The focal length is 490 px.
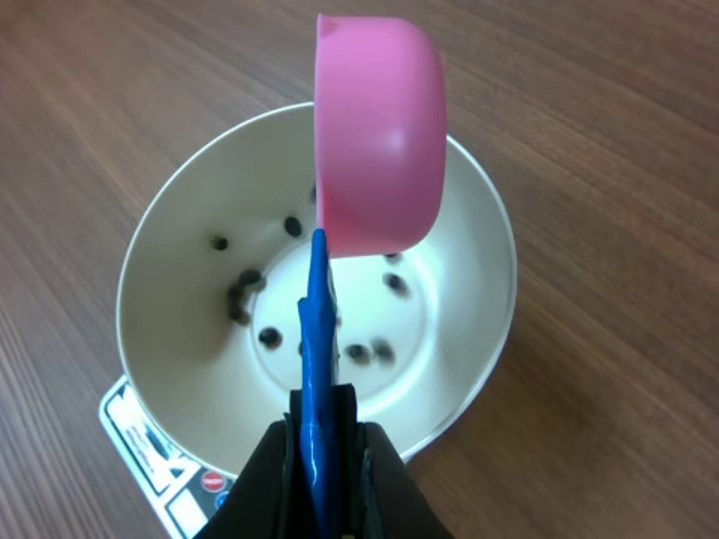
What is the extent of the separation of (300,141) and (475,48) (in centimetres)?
18.6

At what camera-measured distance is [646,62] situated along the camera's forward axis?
32.1 cm

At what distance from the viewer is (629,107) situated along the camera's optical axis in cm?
31.1

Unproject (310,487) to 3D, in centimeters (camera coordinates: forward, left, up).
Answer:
(7.7, 0.8, -3.5)

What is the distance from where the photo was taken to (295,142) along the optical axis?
240 mm

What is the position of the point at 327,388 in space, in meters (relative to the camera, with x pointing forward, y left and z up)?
(0.085, 0.006, -0.021)

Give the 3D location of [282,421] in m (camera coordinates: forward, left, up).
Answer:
(0.089, 0.014, -0.028)

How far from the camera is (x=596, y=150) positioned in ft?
1.000

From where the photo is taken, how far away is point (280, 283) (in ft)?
0.882

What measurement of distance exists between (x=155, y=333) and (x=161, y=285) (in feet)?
0.080

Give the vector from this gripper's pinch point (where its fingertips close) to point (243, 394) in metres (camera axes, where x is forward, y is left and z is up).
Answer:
(0.144, 0.052, -0.028)

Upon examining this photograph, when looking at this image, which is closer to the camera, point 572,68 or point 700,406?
point 700,406

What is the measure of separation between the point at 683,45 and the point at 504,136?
0.415 ft

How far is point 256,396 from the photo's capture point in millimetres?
242

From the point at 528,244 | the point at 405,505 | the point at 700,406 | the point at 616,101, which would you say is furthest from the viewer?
the point at 616,101

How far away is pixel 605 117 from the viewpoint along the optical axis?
0.312 meters

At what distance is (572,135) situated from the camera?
312 mm

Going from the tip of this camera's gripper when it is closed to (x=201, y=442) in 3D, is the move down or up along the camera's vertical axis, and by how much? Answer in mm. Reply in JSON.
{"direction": "down", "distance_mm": 34}

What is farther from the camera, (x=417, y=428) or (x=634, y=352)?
(x=634, y=352)

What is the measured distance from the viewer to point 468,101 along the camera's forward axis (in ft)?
1.105

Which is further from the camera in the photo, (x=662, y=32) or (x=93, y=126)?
(x=93, y=126)

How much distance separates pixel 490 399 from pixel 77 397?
0.262 m

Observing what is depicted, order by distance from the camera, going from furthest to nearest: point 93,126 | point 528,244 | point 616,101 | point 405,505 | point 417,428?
point 93,126
point 616,101
point 528,244
point 417,428
point 405,505

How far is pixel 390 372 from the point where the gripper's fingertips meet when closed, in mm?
145

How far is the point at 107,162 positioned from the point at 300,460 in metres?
0.382

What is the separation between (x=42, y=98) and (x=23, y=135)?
0.140 ft

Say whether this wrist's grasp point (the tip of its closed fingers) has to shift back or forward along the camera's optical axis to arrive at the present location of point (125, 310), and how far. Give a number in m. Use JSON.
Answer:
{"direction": "forward", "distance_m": 0.112}
